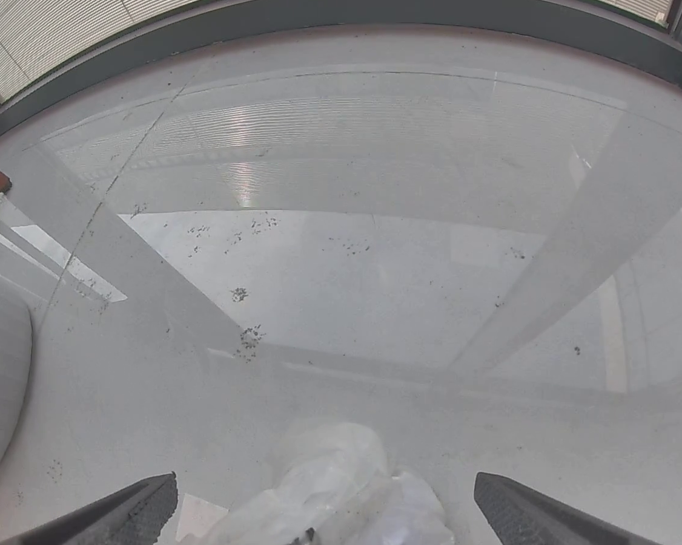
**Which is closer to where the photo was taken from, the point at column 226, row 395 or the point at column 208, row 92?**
the point at column 226, row 395

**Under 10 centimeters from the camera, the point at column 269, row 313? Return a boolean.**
false

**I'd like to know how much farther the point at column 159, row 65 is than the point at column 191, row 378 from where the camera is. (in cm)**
28.5 centimeters

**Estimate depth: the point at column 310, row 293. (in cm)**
19.4 centimeters

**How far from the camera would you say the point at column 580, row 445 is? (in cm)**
12.6 centimeters

